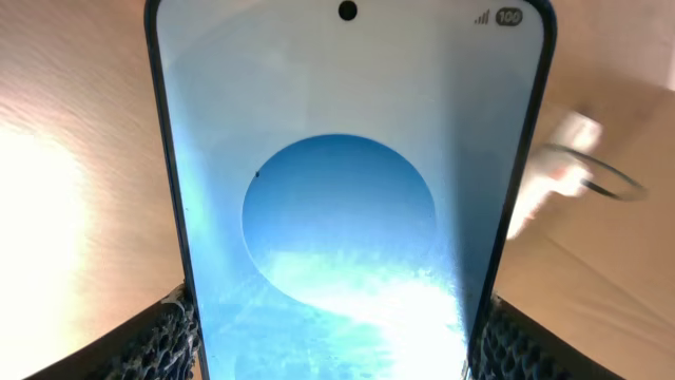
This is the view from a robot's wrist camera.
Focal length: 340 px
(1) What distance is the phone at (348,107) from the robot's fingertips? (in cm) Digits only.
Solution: 5.7
